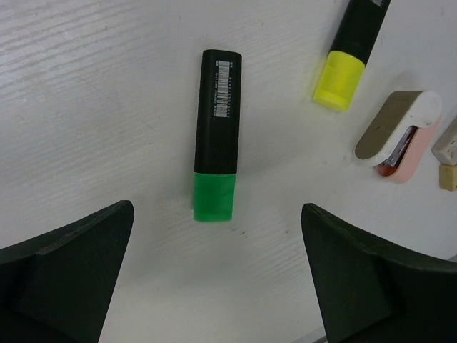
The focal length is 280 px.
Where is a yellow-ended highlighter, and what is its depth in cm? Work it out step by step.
Location: (360, 25)
Endpoints: (332, 43), (368, 57)
Size in the image = sqrt((368 - 332)^2 + (57 - 43)^2) = 39 px
Actual size ≈ 2.5 cm
Depth = focal length * actual size / size in the image = 280 * 2.5 / 39 = 17.9 cm
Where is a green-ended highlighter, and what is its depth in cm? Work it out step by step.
Location: (218, 123)
Endpoints: (212, 221), (223, 51)
Size in the image = sqrt((223 - 212)^2 + (221 - 51)^2) = 170 px
Actual size ≈ 10.3 cm
Depth = focal length * actual size / size in the image = 280 * 10.3 / 170 = 17.0 cm
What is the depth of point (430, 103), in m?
0.187
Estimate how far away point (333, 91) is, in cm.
17.9
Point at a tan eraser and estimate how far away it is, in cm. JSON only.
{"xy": [445, 169], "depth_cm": 23.3}
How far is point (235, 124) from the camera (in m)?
0.171
